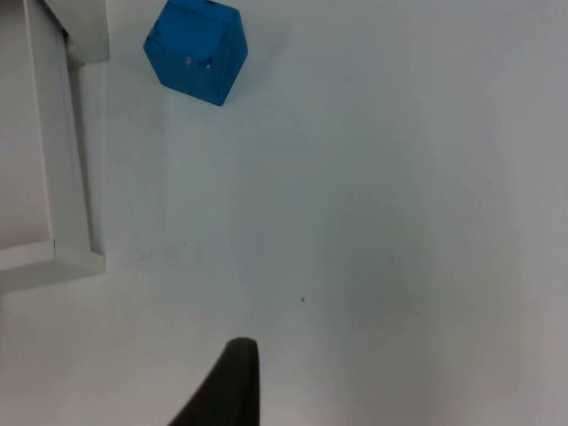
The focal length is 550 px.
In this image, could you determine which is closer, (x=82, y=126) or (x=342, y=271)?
(x=342, y=271)

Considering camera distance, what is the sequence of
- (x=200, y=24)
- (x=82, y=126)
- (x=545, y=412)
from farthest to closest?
1. (x=82, y=126)
2. (x=200, y=24)
3. (x=545, y=412)

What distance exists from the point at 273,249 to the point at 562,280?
0.182 meters

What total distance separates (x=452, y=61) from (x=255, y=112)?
14.6 centimetres

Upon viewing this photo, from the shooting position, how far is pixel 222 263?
36.1 cm

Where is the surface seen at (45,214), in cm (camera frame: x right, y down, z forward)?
(-16.5, 0.1, 38.1)

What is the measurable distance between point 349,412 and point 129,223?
7.46 inches

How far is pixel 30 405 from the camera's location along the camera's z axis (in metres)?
0.338

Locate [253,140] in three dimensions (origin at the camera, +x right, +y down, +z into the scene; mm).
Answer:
(-22, -52, 390)

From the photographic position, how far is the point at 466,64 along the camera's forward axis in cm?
39.8

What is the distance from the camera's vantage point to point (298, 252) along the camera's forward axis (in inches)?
14.17

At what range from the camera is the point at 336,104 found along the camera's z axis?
15.54 inches

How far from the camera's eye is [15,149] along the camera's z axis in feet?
1.312

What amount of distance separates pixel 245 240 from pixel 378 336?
106mm

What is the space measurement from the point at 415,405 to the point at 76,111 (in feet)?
1.014

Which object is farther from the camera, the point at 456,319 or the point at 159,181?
the point at 159,181

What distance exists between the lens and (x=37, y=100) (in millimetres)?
328

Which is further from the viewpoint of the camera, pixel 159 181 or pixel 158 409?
pixel 159 181

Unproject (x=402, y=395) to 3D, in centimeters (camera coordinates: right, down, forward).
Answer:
(7.1, 10.9, 32.6)

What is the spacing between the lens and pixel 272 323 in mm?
345

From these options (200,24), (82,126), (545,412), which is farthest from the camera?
(82,126)

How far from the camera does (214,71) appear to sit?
0.365 meters

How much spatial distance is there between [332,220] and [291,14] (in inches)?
6.61
